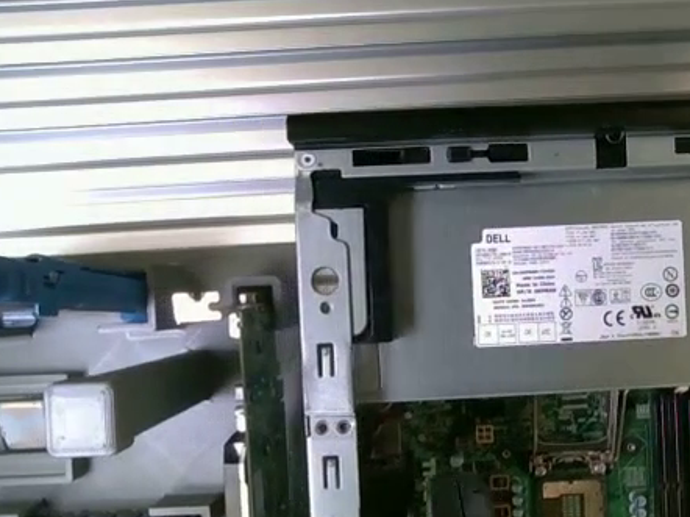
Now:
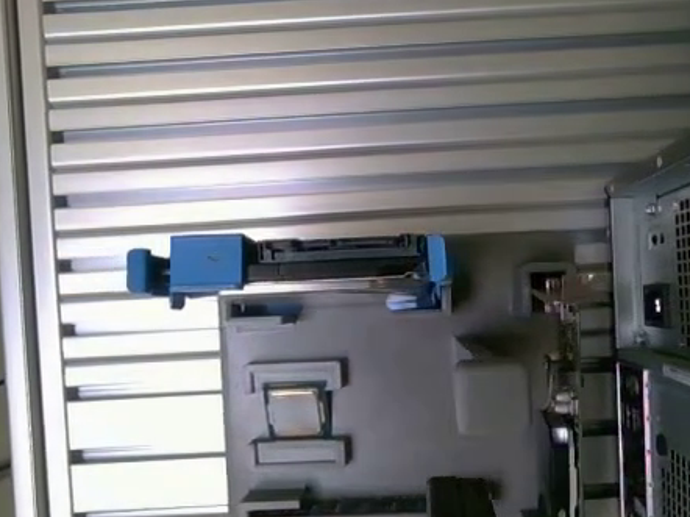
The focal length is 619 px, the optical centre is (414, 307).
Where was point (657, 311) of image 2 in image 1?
hidden
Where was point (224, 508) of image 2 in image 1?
out of view
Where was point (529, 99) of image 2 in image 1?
[266, 111]
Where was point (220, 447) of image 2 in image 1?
out of view
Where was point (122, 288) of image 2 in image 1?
out of view
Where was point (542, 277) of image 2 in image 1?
[242, 291]
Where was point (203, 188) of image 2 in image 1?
out of view
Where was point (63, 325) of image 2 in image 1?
out of view
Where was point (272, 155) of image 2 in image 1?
[10, 168]
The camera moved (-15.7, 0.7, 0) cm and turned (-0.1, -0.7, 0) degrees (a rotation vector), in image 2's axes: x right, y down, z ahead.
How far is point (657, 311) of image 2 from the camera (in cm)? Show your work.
Match in image 1: hidden, so can't triangulate
Depth by eye ≈ 33.8 cm
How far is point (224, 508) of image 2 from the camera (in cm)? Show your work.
Match in image 1: out of view, so can't triangulate
Depth by eye ≈ 38.1 cm
